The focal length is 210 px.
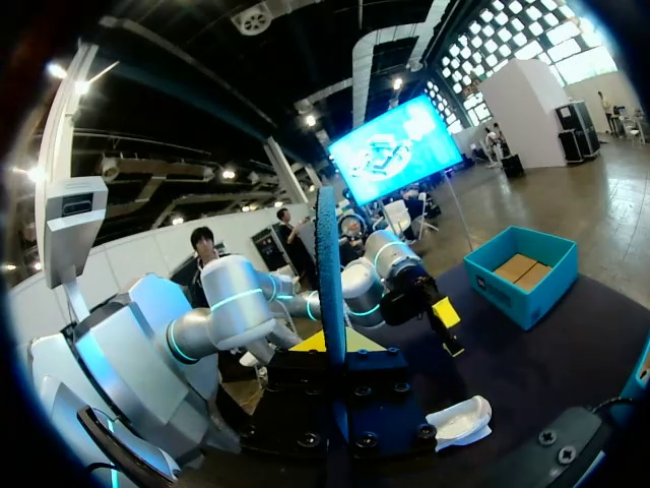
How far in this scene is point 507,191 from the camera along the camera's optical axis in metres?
3.327

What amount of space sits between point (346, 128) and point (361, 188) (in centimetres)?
546.1

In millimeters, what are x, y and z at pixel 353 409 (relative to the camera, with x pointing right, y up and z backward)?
(5, -56, -61)

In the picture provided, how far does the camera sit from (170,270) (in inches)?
97.00

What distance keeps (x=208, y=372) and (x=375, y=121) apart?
190.5 centimetres

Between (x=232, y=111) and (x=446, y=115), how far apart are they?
6.788m

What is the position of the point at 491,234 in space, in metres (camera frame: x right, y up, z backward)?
(2.129, 0.221, -2.449)

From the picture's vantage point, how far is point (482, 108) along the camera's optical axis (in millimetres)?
4812

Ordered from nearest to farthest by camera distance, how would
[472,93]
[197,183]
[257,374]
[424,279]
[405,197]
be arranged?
[424,279] < [257,374] < [405,197] < [197,183] < [472,93]

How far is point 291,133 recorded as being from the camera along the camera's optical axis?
5.472m

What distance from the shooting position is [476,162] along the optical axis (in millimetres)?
5997

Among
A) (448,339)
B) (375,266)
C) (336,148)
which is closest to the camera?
(448,339)

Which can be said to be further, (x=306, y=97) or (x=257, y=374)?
(x=306, y=97)

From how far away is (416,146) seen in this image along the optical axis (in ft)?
4.930

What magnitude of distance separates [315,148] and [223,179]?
3.094 m

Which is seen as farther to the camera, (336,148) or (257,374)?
(257,374)

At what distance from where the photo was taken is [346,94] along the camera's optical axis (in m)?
4.963

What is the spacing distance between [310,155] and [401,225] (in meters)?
4.813

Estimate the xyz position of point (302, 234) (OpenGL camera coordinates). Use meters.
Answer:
(-0.595, 0.253, -3.405)

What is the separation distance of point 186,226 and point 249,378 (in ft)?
9.305

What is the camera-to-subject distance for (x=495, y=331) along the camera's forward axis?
0.491m

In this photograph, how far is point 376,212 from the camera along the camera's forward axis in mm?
3423

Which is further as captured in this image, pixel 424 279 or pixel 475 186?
pixel 475 186
